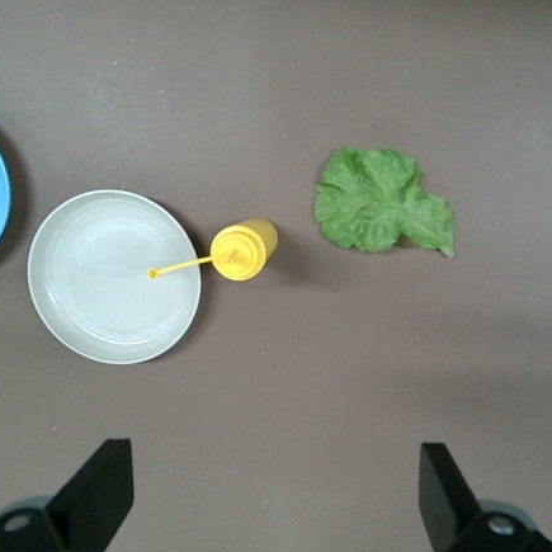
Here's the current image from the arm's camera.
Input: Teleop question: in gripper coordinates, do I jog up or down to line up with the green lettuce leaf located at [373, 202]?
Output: up
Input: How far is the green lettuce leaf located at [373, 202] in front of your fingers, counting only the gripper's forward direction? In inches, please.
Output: 15.1
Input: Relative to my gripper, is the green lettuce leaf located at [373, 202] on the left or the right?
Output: right
